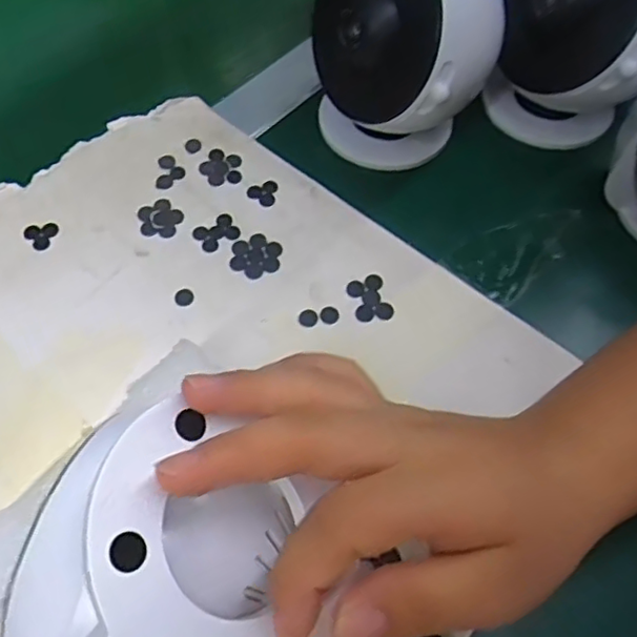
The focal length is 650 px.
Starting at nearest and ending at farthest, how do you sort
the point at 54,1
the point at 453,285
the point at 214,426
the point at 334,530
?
the point at 334,530 → the point at 214,426 → the point at 453,285 → the point at 54,1

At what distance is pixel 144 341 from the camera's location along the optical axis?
346 mm

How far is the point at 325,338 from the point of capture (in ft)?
1.145

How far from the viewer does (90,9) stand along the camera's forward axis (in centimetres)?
107.6

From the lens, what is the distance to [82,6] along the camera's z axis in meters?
1.073

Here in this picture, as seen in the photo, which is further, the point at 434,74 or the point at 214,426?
the point at 434,74

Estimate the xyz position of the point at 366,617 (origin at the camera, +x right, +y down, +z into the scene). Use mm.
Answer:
(13, 80, 177)

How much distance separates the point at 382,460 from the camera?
18.8cm

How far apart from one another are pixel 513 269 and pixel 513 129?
0.108 m

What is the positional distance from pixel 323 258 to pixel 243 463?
213mm

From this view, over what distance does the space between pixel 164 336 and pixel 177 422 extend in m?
0.162

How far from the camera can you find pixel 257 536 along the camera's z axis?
0.693 feet

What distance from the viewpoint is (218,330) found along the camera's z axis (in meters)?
0.349

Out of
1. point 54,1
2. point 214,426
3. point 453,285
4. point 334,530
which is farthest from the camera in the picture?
point 54,1

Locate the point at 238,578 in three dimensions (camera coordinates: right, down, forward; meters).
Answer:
(-0.025, 0.079, 0.200)

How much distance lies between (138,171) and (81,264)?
72 mm

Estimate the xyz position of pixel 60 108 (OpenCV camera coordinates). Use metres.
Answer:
(-0.476, -0.386, 1.171)

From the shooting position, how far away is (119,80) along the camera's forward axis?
114.2cm

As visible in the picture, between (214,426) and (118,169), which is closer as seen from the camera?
(214,426)

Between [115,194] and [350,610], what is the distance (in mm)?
294

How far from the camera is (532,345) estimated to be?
1.153 feet

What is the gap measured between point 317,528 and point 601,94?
0.997 feet

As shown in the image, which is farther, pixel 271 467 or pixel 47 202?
pixel 47 202
